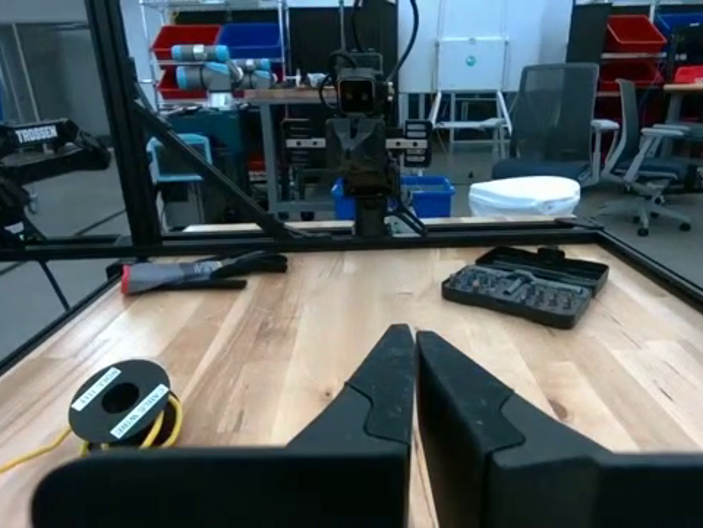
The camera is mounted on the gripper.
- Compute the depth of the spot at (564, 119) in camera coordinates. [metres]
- 2.82 m
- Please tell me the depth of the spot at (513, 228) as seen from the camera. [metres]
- 0.80 m
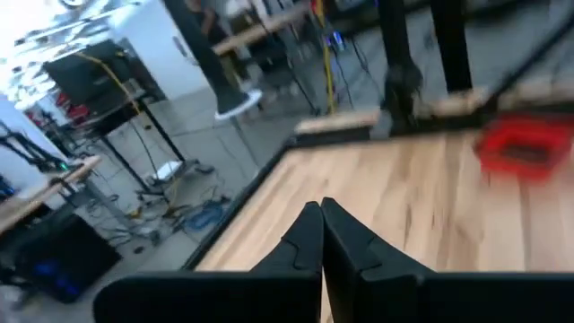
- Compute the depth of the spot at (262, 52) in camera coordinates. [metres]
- 3.23 m
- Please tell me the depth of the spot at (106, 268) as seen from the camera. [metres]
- 2.37 m
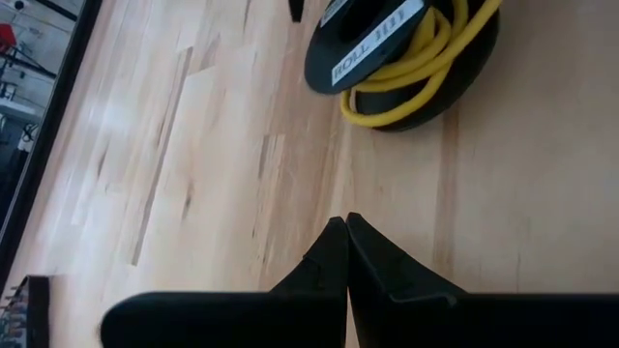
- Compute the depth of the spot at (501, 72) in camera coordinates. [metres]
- 0.13 m
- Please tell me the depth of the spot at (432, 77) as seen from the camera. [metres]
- 0.12 m
